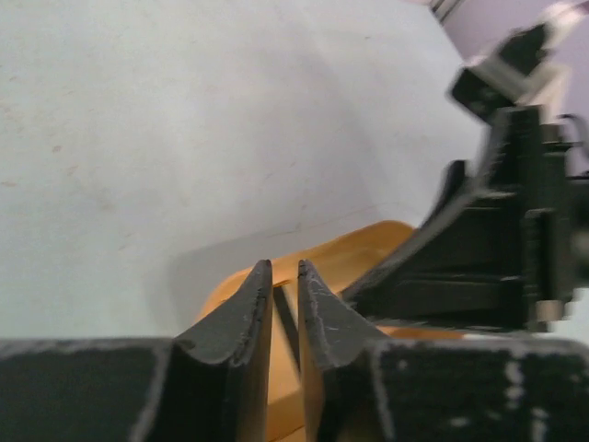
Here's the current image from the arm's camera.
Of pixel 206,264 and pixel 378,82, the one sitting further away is pixel 378,82.
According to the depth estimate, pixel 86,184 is 25cm from the camera.
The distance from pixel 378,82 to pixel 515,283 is 33cm.
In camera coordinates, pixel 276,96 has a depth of 37cm.
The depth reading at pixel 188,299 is 25cm.
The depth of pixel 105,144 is 27cm.
